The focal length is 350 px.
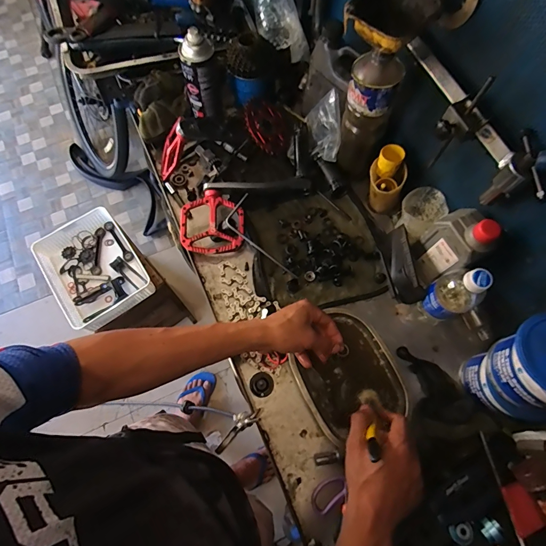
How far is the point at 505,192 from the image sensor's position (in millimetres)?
449

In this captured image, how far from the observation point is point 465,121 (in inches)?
17.54

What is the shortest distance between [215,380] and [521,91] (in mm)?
1271

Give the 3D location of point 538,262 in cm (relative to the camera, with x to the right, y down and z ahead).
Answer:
(35.7, -1.4, 47.1)

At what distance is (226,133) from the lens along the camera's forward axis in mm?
665

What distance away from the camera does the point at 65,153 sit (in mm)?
1785

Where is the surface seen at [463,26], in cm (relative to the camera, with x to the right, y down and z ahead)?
(23.3, -30.3, 43.1)

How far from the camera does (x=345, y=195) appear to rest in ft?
2.250

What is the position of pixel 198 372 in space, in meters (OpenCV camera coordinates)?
(-0.298, 0.400, 1.405)

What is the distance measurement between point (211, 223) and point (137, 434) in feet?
1.167

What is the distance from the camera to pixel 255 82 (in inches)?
28.08

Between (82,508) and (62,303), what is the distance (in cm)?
93.0

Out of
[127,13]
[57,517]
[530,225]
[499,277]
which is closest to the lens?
[57,517]

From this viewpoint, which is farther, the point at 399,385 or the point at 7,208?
the point at 7,208

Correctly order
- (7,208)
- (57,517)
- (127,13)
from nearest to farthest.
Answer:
(57,517)
(127,13)
(7,208)

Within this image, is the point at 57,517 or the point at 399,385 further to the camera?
the point at 399,385

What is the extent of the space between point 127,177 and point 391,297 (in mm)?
1509

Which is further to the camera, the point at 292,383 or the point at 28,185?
the point at 28,185

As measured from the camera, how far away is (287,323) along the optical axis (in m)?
0.485

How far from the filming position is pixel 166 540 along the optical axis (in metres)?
0.317

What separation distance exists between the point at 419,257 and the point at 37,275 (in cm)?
162.6

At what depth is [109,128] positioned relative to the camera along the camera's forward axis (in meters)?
1.777

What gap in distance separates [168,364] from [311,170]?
0.472 meters
